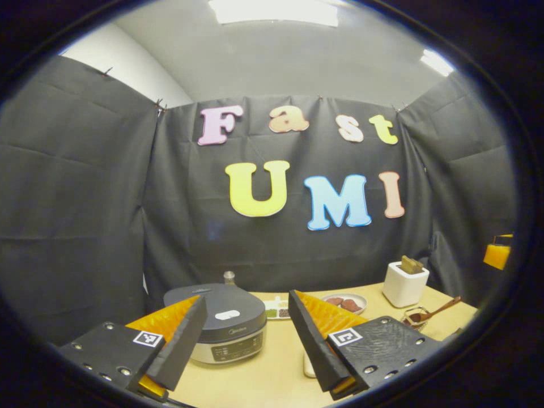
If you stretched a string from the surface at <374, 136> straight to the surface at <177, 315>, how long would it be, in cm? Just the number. 141.1
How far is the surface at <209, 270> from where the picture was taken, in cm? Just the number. 89.5
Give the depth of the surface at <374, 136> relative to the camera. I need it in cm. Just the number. 106.0
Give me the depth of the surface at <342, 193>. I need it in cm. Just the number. 97.2
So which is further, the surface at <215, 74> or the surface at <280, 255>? surface at <215, 74>
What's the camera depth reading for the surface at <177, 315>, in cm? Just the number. 9.4
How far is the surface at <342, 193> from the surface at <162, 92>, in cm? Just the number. 254.8
